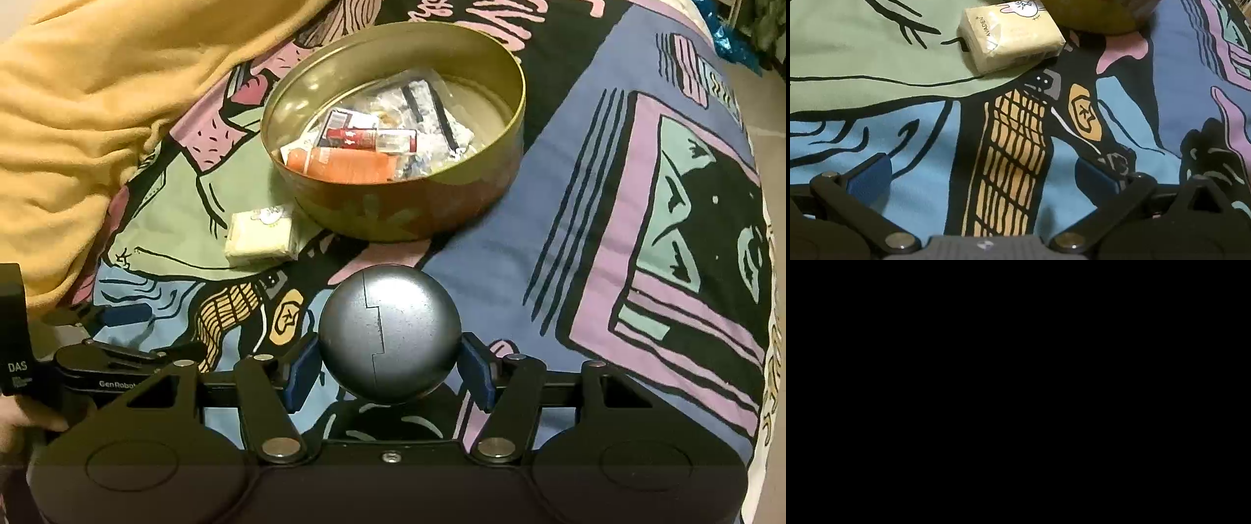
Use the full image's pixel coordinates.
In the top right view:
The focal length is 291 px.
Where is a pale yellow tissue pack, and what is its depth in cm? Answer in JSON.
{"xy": [1010, 35], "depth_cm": 21.7}
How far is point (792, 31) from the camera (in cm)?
20.5
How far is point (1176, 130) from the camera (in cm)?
22.3
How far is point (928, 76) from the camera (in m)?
0.215
